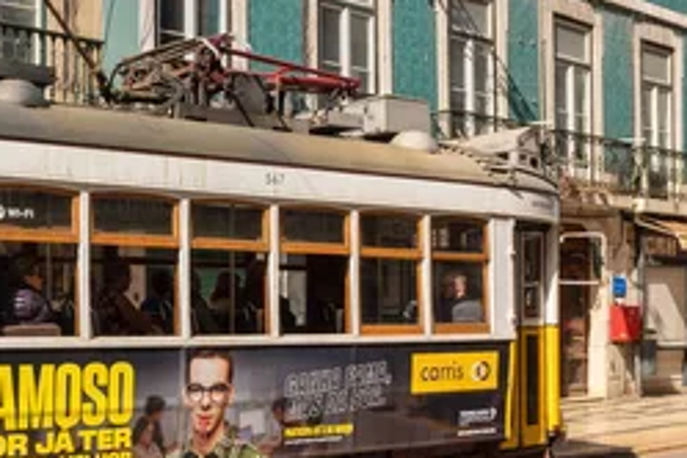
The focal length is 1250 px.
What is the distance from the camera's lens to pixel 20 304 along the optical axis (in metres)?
7.92

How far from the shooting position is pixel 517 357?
1150cm

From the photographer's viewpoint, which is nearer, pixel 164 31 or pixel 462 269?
pixel 462 269

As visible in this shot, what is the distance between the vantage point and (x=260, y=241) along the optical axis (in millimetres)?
9262

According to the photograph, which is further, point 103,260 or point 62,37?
point 62,37

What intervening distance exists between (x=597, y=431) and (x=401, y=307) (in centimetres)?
810

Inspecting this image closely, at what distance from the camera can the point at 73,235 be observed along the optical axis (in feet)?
26.9

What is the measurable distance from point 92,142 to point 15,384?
170 cm

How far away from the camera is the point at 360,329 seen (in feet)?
32.6

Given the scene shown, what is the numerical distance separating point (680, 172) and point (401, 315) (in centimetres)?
1639

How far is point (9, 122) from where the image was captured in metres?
7.95

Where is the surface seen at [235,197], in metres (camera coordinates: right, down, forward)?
(-0.78, -0.23, 9.07)

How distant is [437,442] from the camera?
1062cm

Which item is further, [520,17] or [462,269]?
[520,17]

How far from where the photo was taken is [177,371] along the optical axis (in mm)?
8756

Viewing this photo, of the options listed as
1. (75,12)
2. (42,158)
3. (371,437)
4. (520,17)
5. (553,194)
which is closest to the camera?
(42,158)

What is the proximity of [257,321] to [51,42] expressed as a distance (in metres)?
6.49

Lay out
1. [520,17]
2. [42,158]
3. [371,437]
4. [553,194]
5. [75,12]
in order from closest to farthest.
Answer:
[42,158], [371,437], [553,194], [75,12], [520,17]

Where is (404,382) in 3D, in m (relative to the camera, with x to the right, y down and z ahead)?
(0.49, 1.25, 10.32)

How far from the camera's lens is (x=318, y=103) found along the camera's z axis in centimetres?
1768

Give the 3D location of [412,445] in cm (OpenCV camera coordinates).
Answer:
(56, 179, 1040)

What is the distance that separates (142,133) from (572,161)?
49.3ft

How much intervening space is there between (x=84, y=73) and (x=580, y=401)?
11193mm
